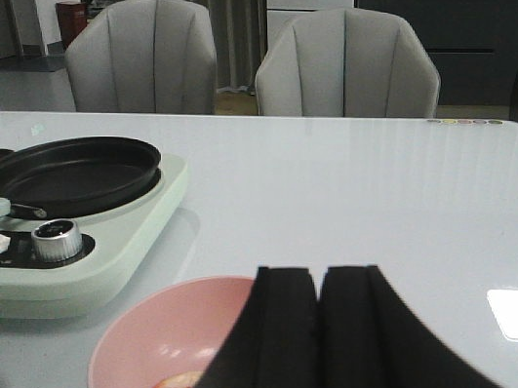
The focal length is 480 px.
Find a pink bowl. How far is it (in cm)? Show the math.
Location: (172, 333)
Edges: (144, 300), (191, 369)
Apparent size = √((191 - 144)² + (369 - 300)²) = 83 px
Physical size ≈ 5.7 cm
Distance from the camera = focal length × physical size / apparent size = 480 × 5.7 / 83 = 33.0 cm
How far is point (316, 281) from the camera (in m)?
0.444
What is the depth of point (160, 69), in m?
1.628
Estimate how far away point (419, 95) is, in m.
1.248
